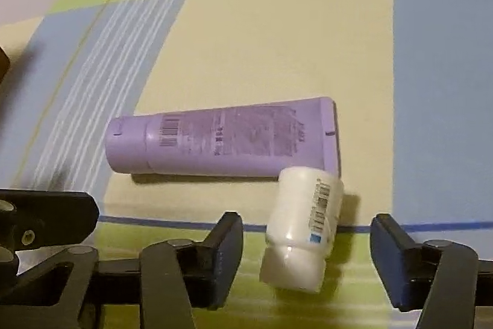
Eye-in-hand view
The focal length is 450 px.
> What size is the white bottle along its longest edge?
4.8 cm.
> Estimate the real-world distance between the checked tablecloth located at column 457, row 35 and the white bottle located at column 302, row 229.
14.2 cm.
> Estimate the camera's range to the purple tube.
20.3 cm.
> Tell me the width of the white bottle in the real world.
2.6 cm.
